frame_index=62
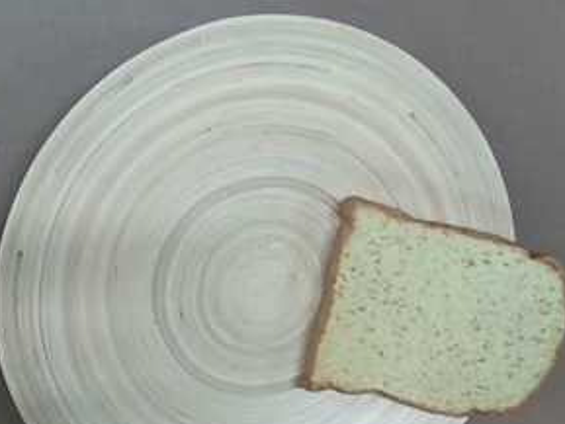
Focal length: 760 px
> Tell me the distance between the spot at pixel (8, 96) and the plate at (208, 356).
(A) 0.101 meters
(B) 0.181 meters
(B) 0.181 meters
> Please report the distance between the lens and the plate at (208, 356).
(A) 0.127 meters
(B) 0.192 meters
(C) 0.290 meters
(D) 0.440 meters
(D) 0.440 meters
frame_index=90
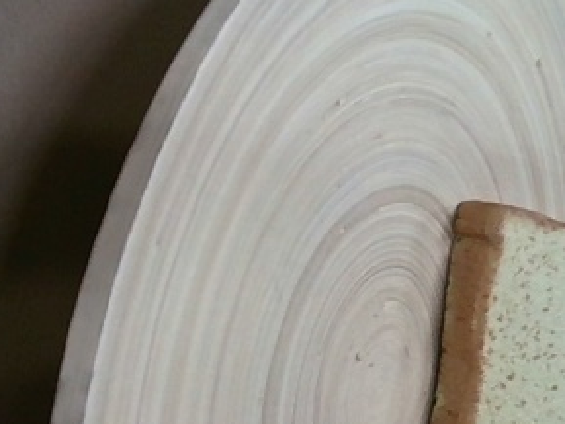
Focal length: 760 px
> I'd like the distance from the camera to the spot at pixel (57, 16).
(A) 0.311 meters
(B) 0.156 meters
(B) 0.156 meters
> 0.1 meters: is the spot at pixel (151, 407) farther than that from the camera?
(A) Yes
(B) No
(A) Yes
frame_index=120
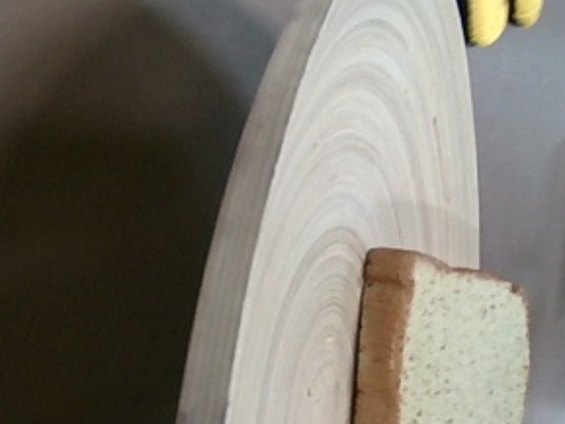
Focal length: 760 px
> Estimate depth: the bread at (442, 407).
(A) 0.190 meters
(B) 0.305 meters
(B) 0.305 meters
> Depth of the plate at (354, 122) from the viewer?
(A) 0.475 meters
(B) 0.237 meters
(B) 0.237 meters
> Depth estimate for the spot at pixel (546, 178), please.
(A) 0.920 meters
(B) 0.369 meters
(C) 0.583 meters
(A) 0.920 meters
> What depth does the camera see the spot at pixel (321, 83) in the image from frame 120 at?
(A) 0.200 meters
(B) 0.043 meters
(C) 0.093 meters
(A) 0.200 meters
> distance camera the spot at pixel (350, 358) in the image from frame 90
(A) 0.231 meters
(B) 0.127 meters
(A) 0.231 meters
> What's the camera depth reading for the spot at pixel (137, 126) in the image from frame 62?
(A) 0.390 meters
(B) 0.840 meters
(A) 0.390 meters
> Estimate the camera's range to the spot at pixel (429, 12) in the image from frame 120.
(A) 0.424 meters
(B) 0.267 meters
(B) 0.267 meters
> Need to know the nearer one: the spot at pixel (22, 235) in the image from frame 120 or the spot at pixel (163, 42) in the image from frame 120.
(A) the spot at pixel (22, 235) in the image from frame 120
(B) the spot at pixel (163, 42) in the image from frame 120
(A) the spot at pixel (22, 235) in the image from frame 120
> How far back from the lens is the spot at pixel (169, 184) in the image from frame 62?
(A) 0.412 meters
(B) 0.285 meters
(A) 0.412 meters
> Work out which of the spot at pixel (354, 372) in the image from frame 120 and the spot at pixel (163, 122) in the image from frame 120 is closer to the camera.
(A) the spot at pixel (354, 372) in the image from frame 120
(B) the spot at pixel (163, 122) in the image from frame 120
(B) the spot at pixel (163, 122) in the image from frame 120
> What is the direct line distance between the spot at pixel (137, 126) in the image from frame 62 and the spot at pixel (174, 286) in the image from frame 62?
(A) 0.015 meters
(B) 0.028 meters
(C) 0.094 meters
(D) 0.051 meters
(C) 0.094 meters
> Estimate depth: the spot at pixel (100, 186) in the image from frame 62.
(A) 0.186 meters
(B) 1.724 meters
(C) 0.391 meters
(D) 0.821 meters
(C) 0.391 meters
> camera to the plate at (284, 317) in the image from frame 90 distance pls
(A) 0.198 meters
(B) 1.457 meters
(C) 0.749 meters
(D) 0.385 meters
(A) 0.198 meters
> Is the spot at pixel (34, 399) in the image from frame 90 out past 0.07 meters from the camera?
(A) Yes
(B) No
(A) Yes
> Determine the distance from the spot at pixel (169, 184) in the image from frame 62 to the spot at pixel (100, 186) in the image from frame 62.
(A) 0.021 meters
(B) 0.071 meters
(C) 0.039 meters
(C) 0.039 meters
